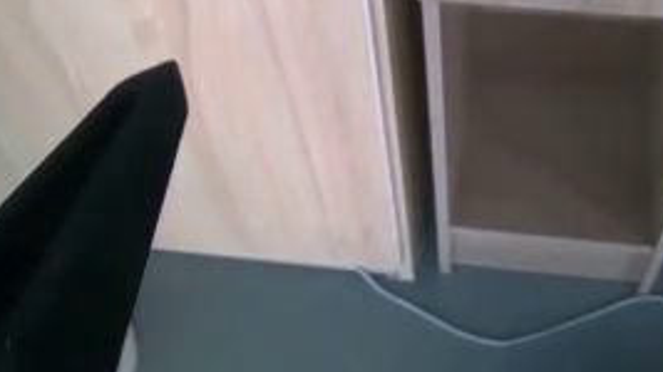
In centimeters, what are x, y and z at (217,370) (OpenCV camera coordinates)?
(-15.2, 25.2, 116.3)

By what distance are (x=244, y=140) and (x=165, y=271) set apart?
0.427 m

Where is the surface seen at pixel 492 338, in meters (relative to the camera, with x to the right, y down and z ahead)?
(0.224, 0.212, 1.130)

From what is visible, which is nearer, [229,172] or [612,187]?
[229,172]

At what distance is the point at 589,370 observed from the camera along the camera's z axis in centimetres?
108.4

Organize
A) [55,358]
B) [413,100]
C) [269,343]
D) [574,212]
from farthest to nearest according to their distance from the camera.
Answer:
[269,343], [574,212], [413,100], [55,358]

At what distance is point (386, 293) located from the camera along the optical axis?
3.899 feet

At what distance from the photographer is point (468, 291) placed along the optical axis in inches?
46.11

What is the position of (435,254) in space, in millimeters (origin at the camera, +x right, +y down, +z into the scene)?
(155, 102, 1201)

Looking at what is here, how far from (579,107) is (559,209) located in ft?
0.569

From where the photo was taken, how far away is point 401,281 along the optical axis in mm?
1195

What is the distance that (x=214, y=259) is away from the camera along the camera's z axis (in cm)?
126.2

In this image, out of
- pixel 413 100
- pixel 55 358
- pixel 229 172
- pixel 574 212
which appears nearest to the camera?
pixel 55 358

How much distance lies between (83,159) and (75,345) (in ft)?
0.079

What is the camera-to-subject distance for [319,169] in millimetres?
922

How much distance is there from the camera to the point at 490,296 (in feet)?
3.810

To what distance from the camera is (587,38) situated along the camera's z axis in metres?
1.207

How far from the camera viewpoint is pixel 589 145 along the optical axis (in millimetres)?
1110

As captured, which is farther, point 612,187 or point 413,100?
point 612,187

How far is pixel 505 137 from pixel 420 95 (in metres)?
0.272

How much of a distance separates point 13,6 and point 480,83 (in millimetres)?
661

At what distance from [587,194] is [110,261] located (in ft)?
3.384
